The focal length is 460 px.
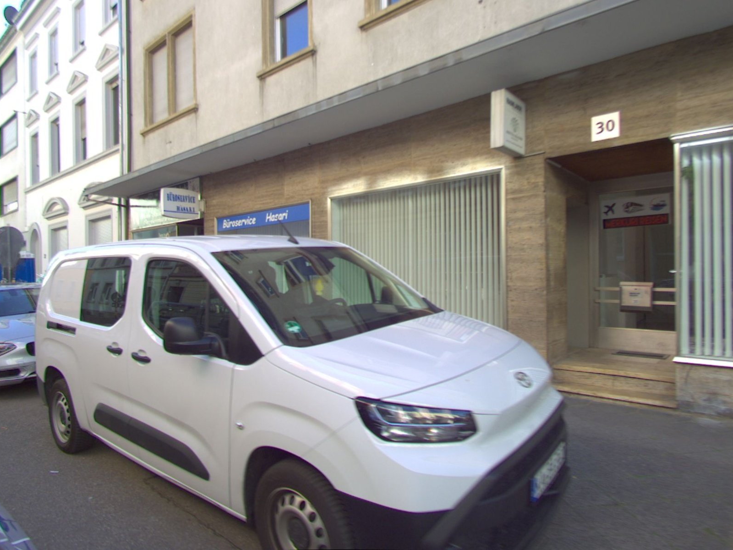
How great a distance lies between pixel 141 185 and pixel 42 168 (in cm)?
1009

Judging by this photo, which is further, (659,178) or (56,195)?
(56,195)

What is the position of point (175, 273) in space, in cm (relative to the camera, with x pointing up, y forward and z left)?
(1, 302, 128)

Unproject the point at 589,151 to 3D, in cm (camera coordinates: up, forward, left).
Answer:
(133, 517, -246)

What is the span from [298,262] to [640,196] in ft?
17.8

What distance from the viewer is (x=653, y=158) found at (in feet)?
19.8

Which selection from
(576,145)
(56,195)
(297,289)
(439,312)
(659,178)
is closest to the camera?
(297,289)

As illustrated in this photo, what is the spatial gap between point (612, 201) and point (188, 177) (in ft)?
27.0

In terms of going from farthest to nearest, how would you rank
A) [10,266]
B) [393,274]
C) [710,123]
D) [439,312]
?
1. [10,266]
2. [710,123]
3. [393,274]
4. [439,312]

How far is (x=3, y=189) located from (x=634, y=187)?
26001 millimetres

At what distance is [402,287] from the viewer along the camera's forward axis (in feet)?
10.5

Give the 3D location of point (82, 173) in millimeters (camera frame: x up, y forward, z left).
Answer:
(3245, 14603, 9360)

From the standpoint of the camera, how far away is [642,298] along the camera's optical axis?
20.2 feet

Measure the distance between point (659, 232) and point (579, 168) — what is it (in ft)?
17.9

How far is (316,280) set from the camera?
9.93 feet

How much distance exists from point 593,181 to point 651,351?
235cm

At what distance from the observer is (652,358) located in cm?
618

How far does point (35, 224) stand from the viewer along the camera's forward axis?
17.8 meters

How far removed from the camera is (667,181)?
6.07m

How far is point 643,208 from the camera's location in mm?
6250

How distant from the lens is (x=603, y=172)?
21.2ft

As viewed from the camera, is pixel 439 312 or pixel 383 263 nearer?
pixel 439 312
